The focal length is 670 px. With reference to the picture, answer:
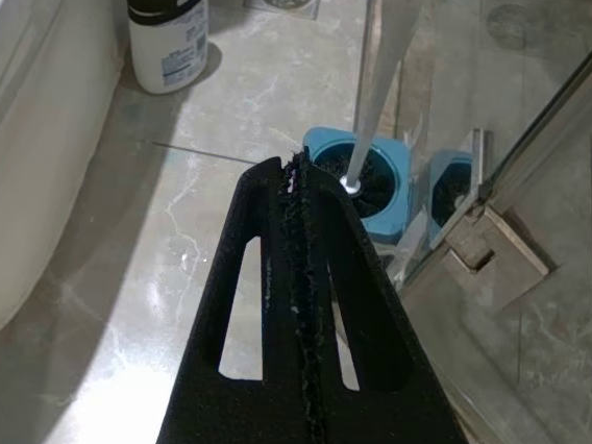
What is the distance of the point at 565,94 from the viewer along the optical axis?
33.3 cm

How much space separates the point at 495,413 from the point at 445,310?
12.3cm

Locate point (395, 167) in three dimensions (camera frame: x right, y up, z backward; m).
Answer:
(0.084, 0.049, -0.600)

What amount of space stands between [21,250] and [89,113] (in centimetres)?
18.3

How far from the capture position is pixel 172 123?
0.774 meters

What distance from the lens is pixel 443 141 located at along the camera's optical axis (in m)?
0.524

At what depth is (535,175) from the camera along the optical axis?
1.232 feet

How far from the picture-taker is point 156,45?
0.698 metres

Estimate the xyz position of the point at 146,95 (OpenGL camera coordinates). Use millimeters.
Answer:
(-179, 151, -781)

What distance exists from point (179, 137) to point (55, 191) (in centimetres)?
16.2

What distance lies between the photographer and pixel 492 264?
0.438m

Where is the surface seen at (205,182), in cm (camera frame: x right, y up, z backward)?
(-10.4, 4.5, -75.3)

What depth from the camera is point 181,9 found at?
0.671m

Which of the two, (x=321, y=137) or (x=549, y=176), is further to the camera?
(x=321, y=137)

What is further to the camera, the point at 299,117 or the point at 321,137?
the point at 299,117

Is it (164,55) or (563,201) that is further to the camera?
(164,55)

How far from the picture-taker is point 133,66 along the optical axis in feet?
2.584

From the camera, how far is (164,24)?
67.6cm

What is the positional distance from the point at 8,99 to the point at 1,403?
1.153 feet

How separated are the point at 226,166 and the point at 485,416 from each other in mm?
372

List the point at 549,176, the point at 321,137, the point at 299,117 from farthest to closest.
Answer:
the point at 299,117
the point at 321,137
the point at 549,176

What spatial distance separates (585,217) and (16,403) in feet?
1.731

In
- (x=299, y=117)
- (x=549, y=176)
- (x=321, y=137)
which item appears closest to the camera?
(x=549, y=176)
